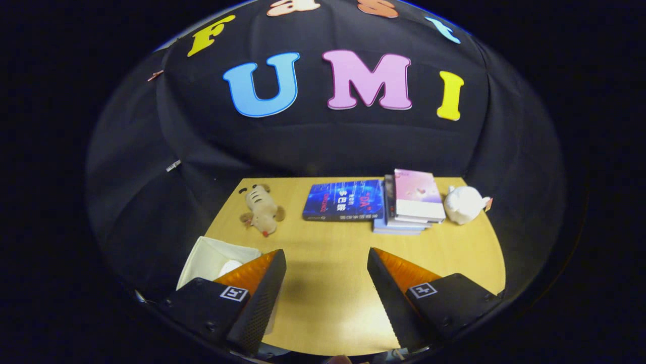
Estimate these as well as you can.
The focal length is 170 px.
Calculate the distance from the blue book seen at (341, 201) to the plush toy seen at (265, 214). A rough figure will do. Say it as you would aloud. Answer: Twenty-eight centimetres.
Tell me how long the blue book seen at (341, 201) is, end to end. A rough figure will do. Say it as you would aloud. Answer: Twenty-eight centimetres.
